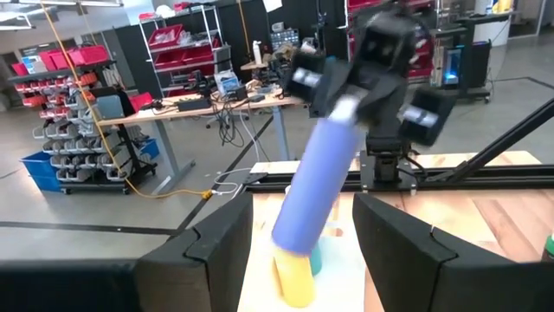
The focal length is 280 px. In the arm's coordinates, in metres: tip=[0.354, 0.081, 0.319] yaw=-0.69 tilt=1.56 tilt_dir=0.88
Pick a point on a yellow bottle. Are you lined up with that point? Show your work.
Yellow bottle: pixel (295, 276)
Going straight down, the gripper lands: below the image
Error right in the image ≈ -0.025 m
Error up in the image ≈ 0.220 m
Image right, in the arm's axes = (cos(yaw), sin(yaw)) = (cos(-0.69), sin(-0.69)) = (0.771, -0.637)
Image up, in the arm's axes = (-sin(yaw), cos(yaw)) = (0.637, 0.771)
Move = error right × image right + error up × image up = -0.025 × (0.771, -0.637) + 0.220 × (0.637, 0.771) = (0.121, 0.186) m
Goal = tip + move = (0.354, 0.081) + (0.121, 0.186) = (0.475, 0.267) m
Length of the move = √(0.121² + 0.186²) = 0.222 m
Lined up (within 0.02 m)? 0.222 ≥ 0.02, so no
